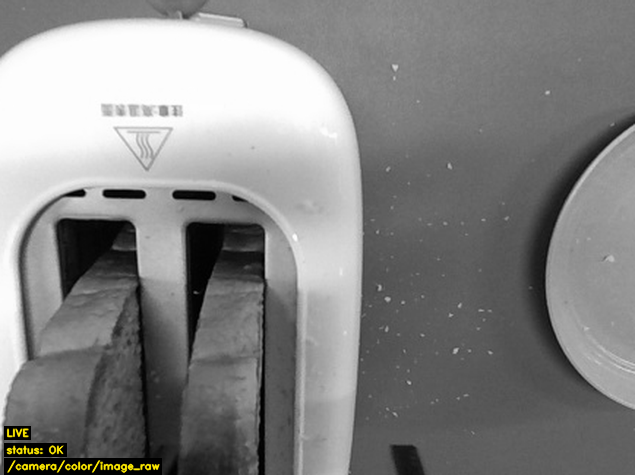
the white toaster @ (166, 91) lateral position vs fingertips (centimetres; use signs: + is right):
-3.5
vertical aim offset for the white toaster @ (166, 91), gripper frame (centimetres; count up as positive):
+11.0
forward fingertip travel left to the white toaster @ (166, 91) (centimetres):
1.1
